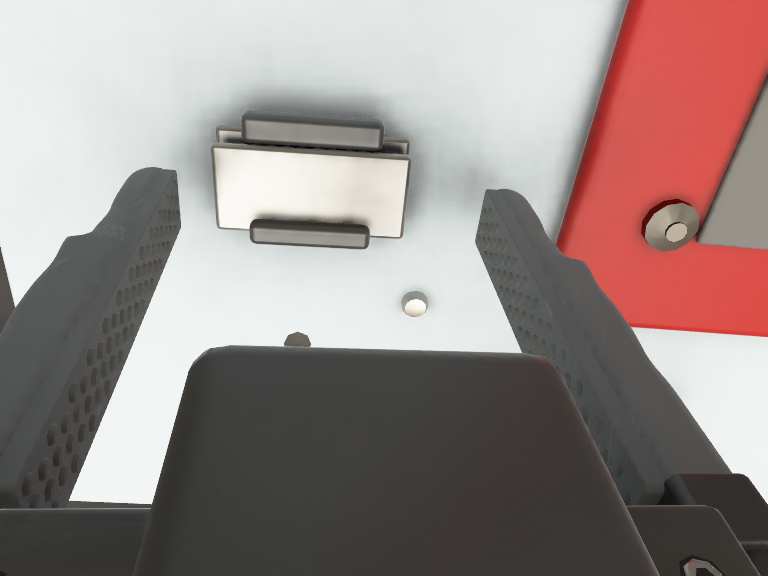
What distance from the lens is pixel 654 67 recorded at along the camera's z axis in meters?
0.159

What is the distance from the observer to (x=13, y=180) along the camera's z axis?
0.579 ft

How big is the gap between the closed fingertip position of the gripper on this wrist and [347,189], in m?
0.008

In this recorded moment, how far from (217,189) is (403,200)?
0.051 meters

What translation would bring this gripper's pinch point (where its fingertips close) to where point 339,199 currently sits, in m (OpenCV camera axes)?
(0.001, -0.003, 0.005)

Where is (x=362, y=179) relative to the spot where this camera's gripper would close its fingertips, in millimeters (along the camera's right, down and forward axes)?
(8, -8, 2)

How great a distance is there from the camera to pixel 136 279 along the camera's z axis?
4.88 inches

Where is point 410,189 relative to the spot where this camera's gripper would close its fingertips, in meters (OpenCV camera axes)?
(0.021, -0.007, 0.016)

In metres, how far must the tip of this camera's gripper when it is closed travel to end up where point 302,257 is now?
0.032

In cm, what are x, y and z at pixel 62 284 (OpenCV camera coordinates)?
(-5.7, -0.1, 10.8)

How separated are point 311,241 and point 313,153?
2.5 cm

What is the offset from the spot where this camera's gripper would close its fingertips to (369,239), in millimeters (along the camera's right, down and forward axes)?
(9, 8, 9)

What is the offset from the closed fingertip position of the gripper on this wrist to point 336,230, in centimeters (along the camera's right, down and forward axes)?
(0.0, 0.6, 0.6)

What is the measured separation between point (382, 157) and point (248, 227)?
0.044 m

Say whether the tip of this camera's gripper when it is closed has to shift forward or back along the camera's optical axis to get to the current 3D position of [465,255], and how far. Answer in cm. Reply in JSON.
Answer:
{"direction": "forward", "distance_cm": 2.9}

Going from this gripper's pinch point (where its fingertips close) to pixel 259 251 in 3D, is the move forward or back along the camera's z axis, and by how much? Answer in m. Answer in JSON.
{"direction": "forward", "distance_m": 0.025}

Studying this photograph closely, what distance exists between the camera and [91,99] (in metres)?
0.165

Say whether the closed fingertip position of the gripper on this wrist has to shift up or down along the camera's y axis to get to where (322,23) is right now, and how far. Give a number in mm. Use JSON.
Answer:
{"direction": "up", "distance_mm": 46}

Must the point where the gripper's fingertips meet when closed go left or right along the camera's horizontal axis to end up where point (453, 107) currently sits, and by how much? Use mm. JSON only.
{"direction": "right", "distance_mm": 33}

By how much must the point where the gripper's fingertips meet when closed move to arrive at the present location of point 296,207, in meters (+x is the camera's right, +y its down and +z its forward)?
(-0.011, -0.001, 0.006)
